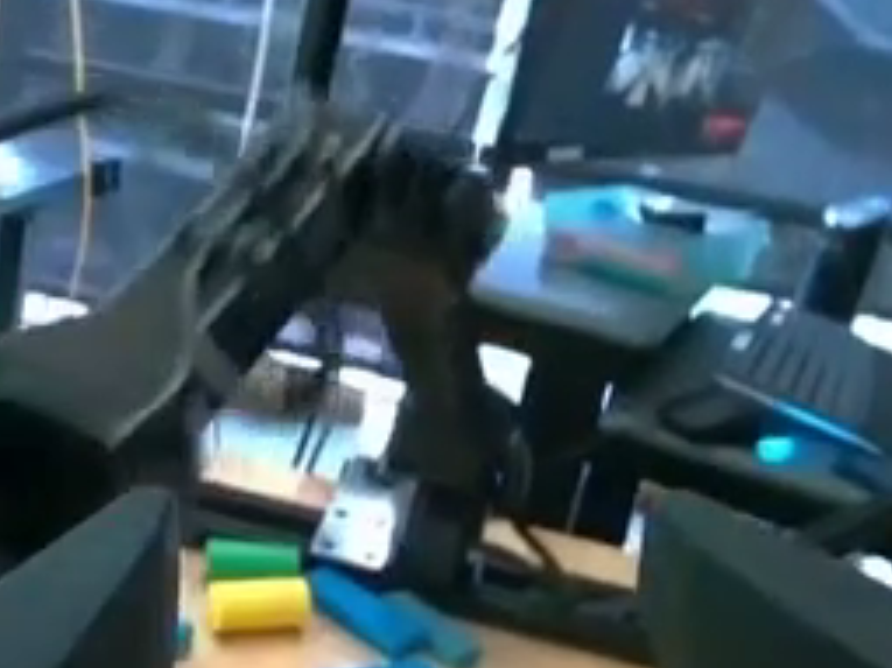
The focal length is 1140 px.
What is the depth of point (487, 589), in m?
0.776
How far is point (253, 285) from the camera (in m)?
0.387
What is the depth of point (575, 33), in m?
1.011
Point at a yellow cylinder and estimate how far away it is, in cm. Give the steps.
Position in the image: (250, 603)
Opposite edges: (207, 608), (308, 603)
Size in the image = sqrt((308 - 207)^2 + (608 - 603)^2) = 101 px
Real size ≈ 6.4 cm
Depth = focal length * real size / size in the image = 1140 * 6.4 / 101 = 72.2 cm
